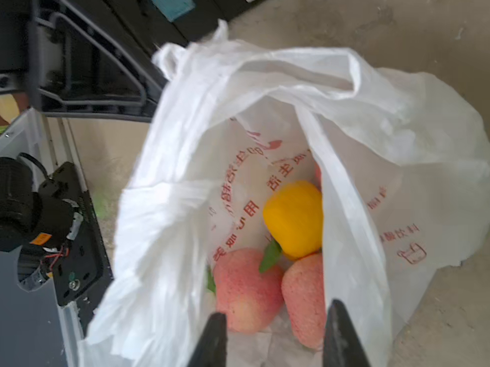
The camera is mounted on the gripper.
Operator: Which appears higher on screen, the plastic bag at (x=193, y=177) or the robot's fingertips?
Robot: the plastic bag at (x=193, y=177)
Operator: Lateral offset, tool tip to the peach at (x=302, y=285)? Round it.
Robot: 4cm to the right
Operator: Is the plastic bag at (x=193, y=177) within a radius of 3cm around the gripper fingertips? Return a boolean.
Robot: false
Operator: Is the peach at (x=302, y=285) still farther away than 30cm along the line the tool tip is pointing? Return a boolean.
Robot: false
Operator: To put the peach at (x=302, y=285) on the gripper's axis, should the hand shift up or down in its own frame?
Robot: down
